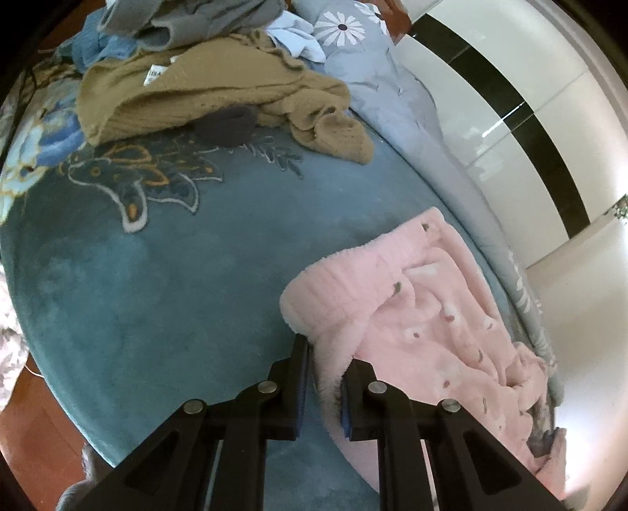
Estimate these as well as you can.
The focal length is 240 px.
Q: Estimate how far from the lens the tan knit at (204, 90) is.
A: In camera coordinates, the tan knit at (204, 90) has a depth of 13.9 cm.
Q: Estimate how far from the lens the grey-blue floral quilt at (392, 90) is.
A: In camera coordinates, the grey-blue floral quilt at (392, 90) has a depth of 57.2 cm.
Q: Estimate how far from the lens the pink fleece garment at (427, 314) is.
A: In camera coordinates, the pink fleece garment at (427, 314) has a depth of 19.6 cm.
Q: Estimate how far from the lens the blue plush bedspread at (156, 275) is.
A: In camera coordinates, the blue plush bedspread at (156, 275) has a depth of 10.9 cm.
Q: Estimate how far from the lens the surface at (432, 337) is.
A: In camera coordinates, the surface at (432, 337) has a depth of 19.5 cm.
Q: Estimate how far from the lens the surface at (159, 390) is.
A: In camera coordinates, the surface at (159, 390) has a depth of 8.4 cm.
